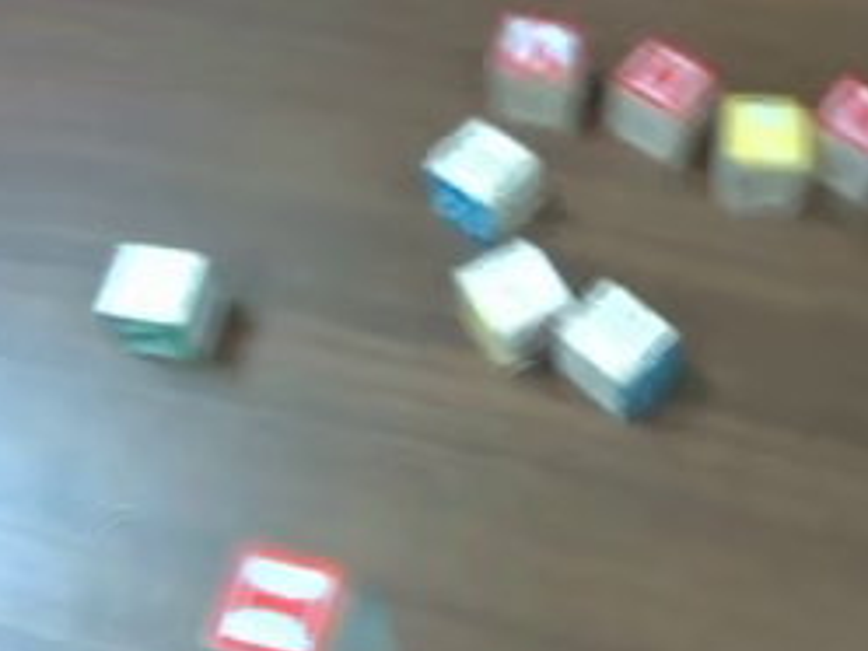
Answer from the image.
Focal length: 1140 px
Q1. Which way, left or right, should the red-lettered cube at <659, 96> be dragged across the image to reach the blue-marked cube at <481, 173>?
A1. left

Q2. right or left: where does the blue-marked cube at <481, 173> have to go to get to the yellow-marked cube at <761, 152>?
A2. right

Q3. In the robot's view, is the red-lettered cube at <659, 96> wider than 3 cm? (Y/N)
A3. Y

